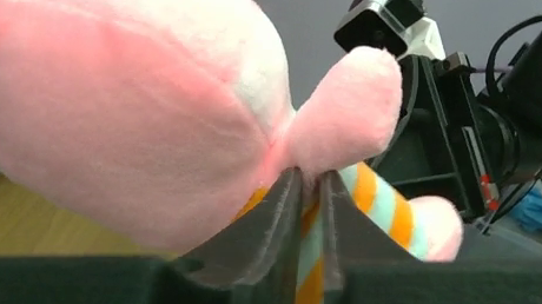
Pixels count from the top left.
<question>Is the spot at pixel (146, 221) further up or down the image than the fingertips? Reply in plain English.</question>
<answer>In the image, the spot at pixel (146, 221) appears further down.</answer>
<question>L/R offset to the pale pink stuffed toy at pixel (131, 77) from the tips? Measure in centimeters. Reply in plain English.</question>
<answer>Measured sideways from the fingers, the position of the pale pink stuffed toy at pixel (131, 77) is 4.8 cm left.</answer>
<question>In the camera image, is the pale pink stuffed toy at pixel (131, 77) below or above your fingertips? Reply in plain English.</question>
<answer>The pale pink stuffed toy at pixel (131, 77) appears above the fingertips in the camera image.</answer>
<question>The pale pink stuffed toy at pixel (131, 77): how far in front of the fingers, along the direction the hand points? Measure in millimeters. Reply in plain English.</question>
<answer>For the fingertips to be even with the pale pink stuffed toy at pixel (131, 77), the arm must advance 8 mm.</answer>
